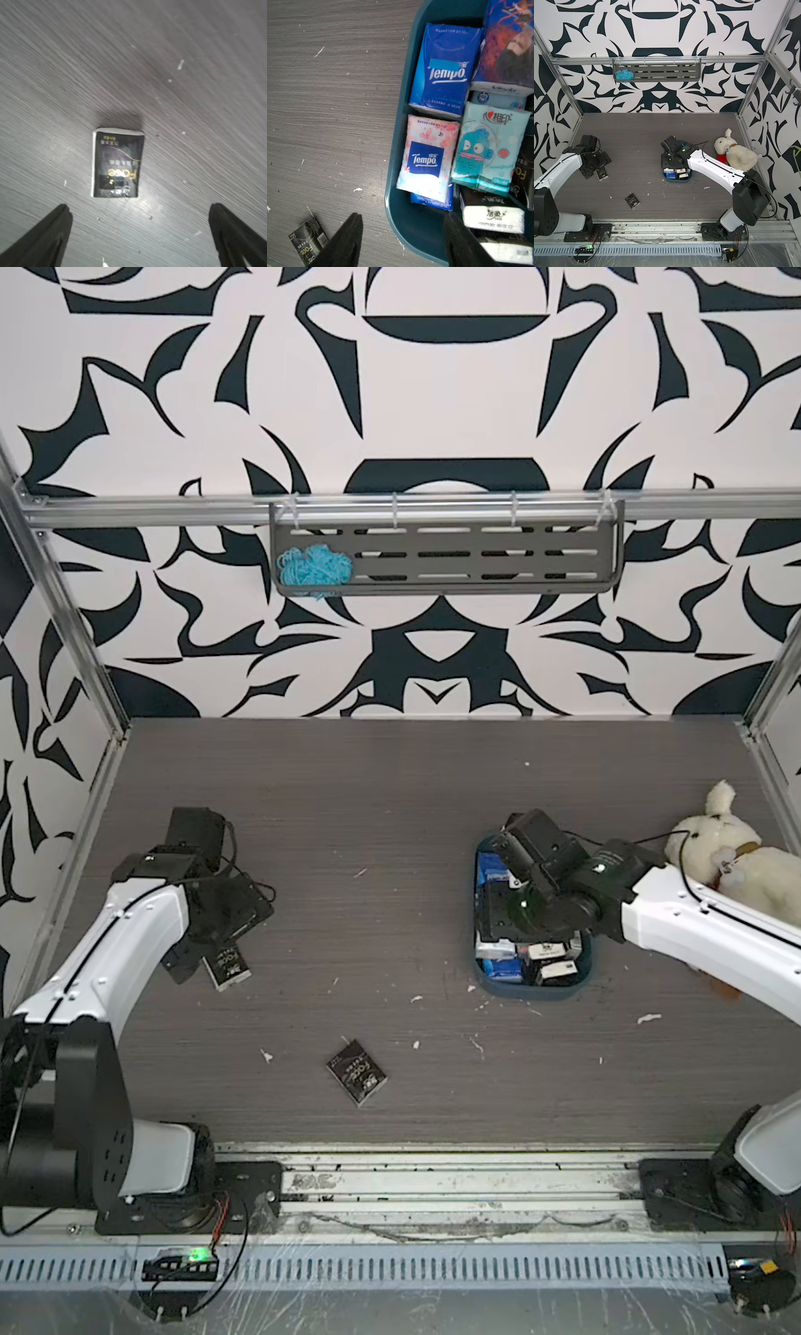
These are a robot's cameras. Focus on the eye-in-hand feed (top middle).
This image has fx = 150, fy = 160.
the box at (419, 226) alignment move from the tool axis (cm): right by 1; down by 8
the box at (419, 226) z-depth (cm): 18
